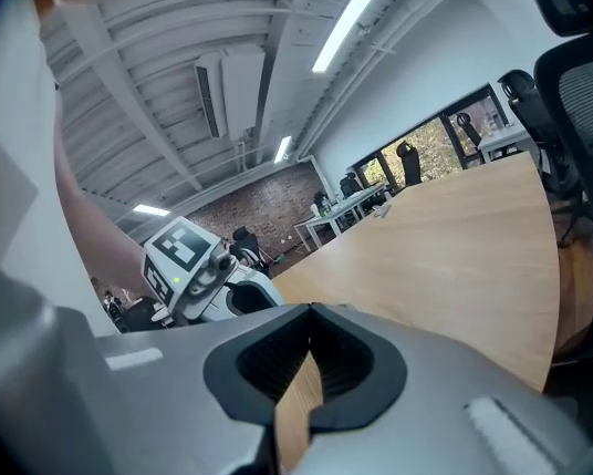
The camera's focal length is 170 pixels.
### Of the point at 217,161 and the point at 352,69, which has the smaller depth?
The point at 352,69.

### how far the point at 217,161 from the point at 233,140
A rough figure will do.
Roughly 4ft.

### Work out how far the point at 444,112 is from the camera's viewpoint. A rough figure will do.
Roughly 5ft.

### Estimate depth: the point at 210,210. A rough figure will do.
Roughly 14ft.

